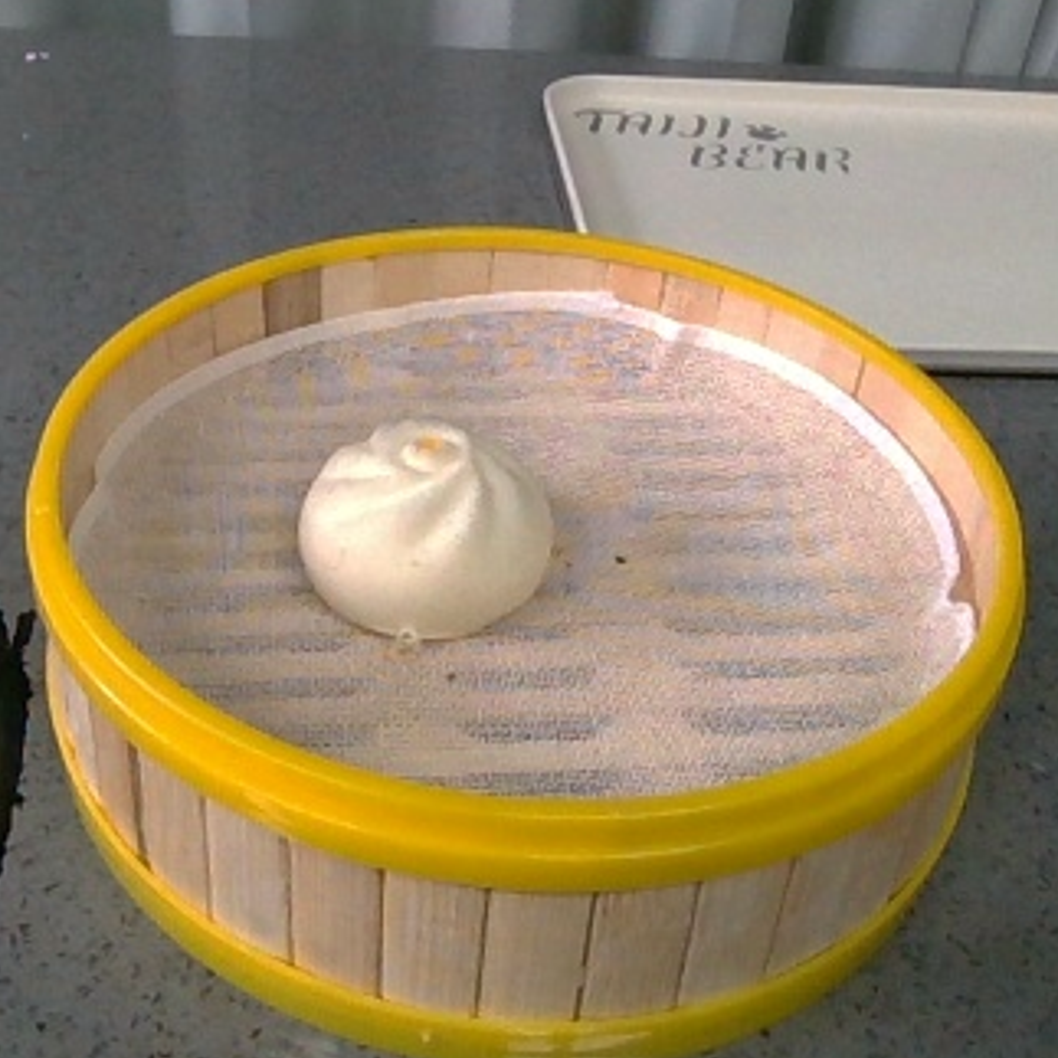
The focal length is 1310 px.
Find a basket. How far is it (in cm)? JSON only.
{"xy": [509, 843], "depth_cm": 20.6}
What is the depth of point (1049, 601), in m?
0.363
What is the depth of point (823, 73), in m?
0.742
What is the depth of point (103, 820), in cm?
26.5
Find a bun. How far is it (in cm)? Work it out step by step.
Location: (420, 529)
Edges: (313, 484), (540, 587)
Size in the image = √((540 − 313)² + (587 − 484)²) = 249 px
Actual size ≈ 5.7 cm
Depth = focal length × actual size ÷ size in the image = 1310 × 5.7 ÷ 249 = 30.0 cm
